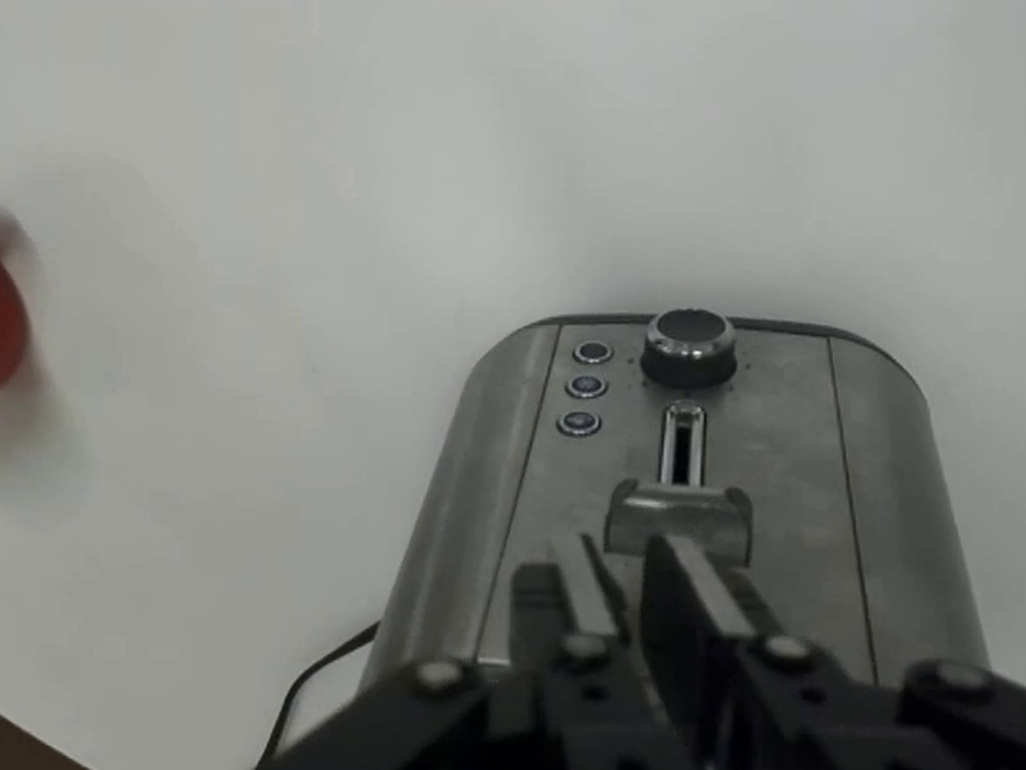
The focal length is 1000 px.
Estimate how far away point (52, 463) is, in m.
0.456
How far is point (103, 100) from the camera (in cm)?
35.3
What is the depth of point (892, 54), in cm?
28.1
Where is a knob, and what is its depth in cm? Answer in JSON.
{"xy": [685, 358], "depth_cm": 28.6}
